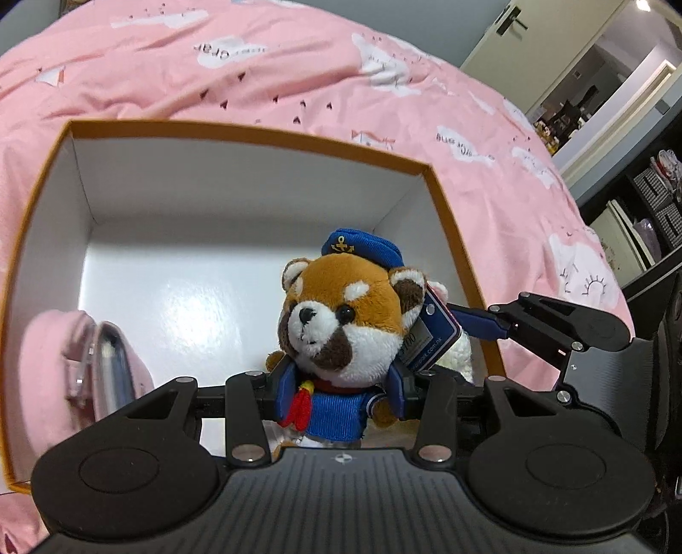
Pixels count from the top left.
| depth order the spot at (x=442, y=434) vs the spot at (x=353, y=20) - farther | the spot at (x=353, y=20) |
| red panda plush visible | YES |
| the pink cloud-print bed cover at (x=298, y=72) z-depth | 41.2 centimeters |
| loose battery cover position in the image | not in view |
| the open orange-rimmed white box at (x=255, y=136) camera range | 19.9 centimeters |
